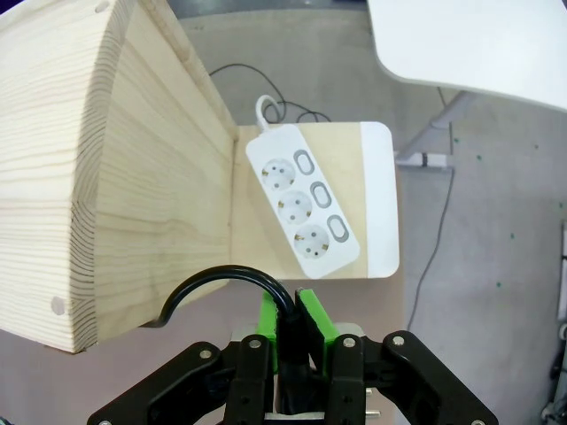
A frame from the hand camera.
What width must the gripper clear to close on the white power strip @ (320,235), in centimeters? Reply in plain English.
To fit around the white power strip @ (320,235), the fingers should spread 6.6 centimeters.

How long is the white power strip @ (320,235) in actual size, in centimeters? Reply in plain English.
The length of the white power strip @ (320,235) is about 17.4 centimeters.

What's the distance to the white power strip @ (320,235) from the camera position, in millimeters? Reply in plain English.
The range from the camera to the white power strip @ (320,235) is 344 millimeters.

